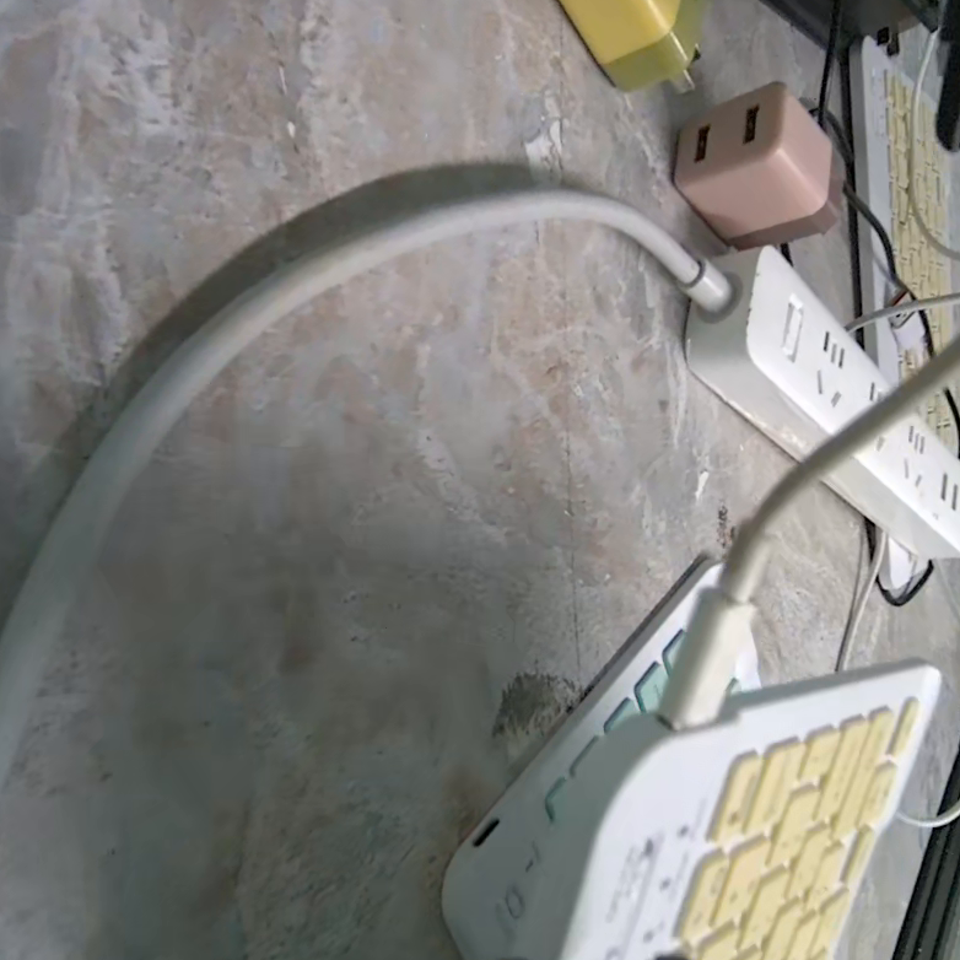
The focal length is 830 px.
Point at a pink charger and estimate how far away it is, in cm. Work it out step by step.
Position in the image: (755, 168)
Edge pixels: (687, 199), (831, 144)
Span in the image = √((831 − 687)² + (199 − 144)²) = 154 px
Actual span ≈ 4.8 cm
Distance from the camera = focal length × actual span ÷ span in the image = 830 × 4.8 ÷ 154 = 25.9 cm
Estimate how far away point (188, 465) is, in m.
0.150
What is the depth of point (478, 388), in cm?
20.4
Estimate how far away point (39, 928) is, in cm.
13.0
